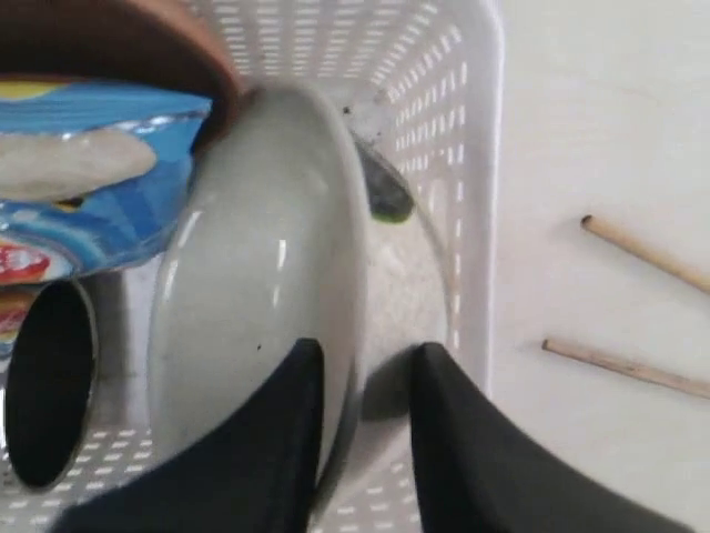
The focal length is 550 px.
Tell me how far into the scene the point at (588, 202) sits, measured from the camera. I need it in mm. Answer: roughly 220 millimetres
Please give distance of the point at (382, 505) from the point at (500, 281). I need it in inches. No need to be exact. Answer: roughly 4 inches
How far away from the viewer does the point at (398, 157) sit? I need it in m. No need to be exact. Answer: roughly 0.21 metres
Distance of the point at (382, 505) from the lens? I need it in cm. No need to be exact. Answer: roughly 23 centimetres
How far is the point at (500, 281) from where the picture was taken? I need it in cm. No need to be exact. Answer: roughly 22 centimetres
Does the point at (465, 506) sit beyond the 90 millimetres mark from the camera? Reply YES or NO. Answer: NO
